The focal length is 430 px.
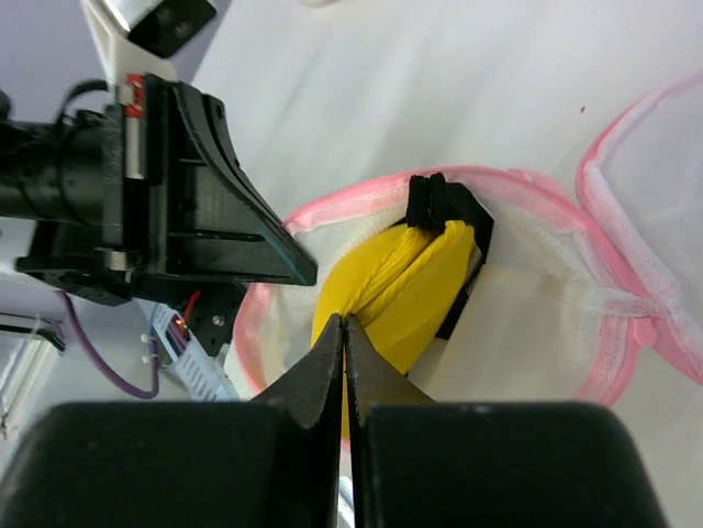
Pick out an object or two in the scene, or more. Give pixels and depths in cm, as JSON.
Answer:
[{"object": "bra", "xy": [406, 286], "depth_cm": 16.3}, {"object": "open bag", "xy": [538, 298], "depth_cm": 23.3}]

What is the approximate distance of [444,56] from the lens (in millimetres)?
322

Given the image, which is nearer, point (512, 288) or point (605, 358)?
point (605, 358)

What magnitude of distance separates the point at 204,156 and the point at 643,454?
0.247m

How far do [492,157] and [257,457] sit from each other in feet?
0.898

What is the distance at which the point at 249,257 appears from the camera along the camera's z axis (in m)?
0.230

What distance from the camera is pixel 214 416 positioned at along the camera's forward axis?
3.3 cm

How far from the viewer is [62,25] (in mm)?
545

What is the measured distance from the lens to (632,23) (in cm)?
23.9

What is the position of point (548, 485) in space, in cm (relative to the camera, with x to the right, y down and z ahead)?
(1.4, 1.6, 3.0)

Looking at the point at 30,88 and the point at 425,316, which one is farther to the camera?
the point at 30,88

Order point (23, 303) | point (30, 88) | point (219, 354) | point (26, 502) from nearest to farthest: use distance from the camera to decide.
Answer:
point (26, 502)
point (219, 354)
point (30, 88)
point (23, 303)

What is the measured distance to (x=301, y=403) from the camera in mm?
77

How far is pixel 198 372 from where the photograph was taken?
416 millimetres

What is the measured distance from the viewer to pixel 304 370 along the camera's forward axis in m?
0.096

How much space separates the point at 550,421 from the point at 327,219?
19.2 cm

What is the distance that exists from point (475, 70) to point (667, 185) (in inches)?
5.90

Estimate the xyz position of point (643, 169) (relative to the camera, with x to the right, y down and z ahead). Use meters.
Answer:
(0.150, -0.048, 0.216)
